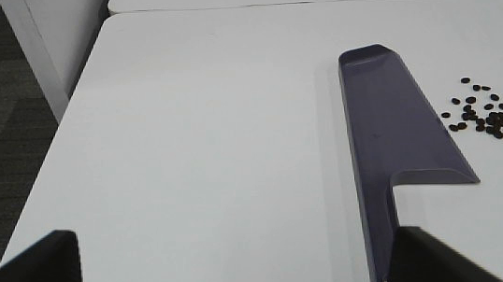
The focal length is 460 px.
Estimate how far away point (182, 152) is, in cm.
49.9
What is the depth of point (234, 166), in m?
0.48
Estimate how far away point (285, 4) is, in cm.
69.1
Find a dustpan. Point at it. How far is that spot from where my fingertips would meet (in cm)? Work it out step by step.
Where the fingertips would meet: pixel (233, 260), depth: about 12.1 cm
Dustpan: pixel (395, 135), depth: about 48.7 cm
Forward = object depth - fingertip depth = 48.7 - 12.1 = 36.6 cm
Right of the fingertips: about 16.9 cm
Down from the fingertips: about -3.6 cm
Straight-line distance = sqrt(forward^2 + right^2 + down^2) = sqrt(36.6^2 + 16.9^2 + (-3.6)^2) = 40.5 cm
